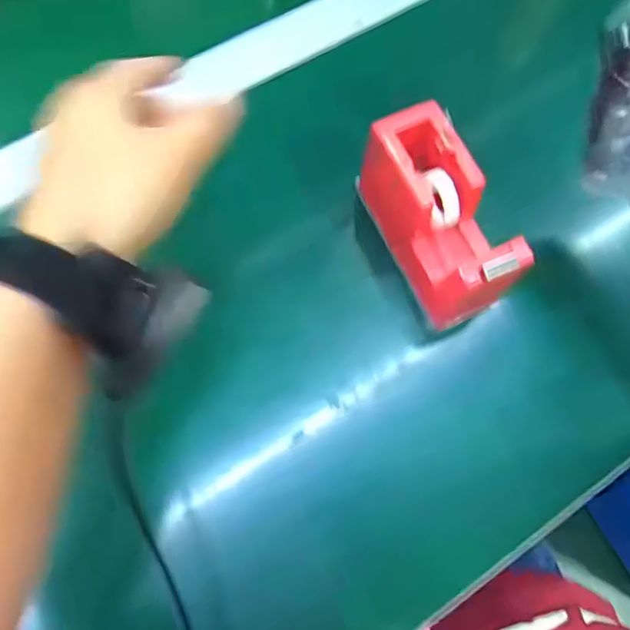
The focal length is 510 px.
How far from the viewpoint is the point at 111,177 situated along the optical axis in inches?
8.13

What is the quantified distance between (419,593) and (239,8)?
103.0 cm

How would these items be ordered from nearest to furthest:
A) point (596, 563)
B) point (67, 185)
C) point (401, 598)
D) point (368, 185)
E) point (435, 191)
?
point (67, 185) → point (435, 191) → point (368, 185) → point (401, 598) → point (596, 563)

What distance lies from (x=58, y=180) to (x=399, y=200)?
20.9 cm

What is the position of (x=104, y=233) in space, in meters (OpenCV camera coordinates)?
(-0.084, -0.032, 0.204)

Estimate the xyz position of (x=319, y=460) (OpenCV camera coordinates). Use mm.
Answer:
(5, 157, 552)

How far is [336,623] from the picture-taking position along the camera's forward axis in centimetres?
50.1

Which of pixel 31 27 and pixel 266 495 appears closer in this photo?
pixel 266 495

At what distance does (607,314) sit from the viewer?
429mm

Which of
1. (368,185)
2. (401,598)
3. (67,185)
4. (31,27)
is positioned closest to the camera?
(67,185)

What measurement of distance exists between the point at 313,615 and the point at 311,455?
0.154 m

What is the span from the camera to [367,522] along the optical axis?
20.66 inches

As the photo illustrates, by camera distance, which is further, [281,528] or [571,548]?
[571,548]

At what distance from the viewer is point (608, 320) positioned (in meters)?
0.428

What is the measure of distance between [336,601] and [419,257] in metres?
0.365

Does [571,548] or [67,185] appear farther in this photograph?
[571,548]

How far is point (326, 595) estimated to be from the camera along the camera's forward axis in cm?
51.3

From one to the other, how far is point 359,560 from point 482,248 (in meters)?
0.347

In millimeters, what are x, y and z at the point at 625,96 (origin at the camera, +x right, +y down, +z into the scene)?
(165, -116, 272)

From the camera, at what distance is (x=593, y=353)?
0.438 meters

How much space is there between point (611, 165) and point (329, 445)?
0.377 m

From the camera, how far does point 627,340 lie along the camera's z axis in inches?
16.32

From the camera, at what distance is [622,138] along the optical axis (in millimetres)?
284
